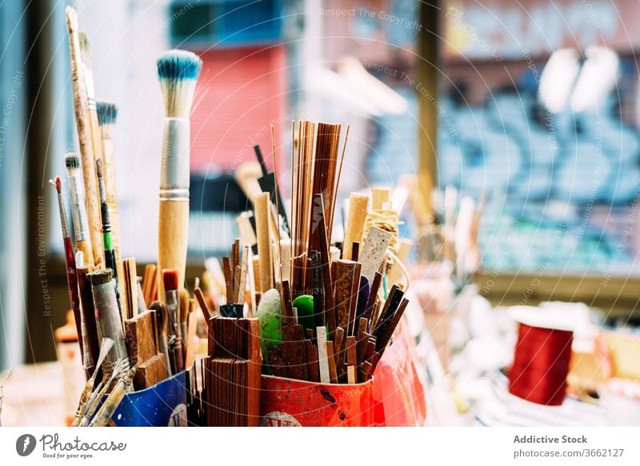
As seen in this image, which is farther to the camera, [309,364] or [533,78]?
[533,78]

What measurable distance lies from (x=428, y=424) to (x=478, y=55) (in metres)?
1.36

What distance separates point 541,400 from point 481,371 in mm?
218

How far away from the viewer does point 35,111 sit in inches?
68.1

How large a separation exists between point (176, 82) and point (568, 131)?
4.67 ft

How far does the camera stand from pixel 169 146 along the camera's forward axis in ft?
1.37

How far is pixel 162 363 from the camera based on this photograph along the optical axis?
1.28 feet

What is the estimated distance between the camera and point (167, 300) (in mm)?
408

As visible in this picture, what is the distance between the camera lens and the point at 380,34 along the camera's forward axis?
5.21ft

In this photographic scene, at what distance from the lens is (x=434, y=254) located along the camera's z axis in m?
1.09

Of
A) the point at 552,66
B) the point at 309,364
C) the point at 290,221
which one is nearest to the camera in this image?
the point at 309,364

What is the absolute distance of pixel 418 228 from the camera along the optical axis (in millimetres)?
1187

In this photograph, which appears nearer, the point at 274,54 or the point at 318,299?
the point at 318,299

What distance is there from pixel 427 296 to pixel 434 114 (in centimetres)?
89

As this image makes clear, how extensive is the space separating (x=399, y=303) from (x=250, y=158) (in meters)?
1.15

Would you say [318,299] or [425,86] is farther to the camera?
[425,86]

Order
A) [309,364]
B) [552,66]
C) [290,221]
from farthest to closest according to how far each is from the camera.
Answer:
[552,66] → [290,221] → [309,364]

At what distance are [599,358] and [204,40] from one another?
1281 millimetres

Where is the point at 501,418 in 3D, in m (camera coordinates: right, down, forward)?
(0.17, 0.18, 0.56)

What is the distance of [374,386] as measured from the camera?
15.3 inches

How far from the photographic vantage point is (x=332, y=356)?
38 centimetres

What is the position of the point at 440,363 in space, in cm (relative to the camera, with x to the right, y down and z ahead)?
(16, 18, 79)

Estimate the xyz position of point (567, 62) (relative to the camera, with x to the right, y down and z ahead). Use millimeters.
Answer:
(608, -419, 1431)
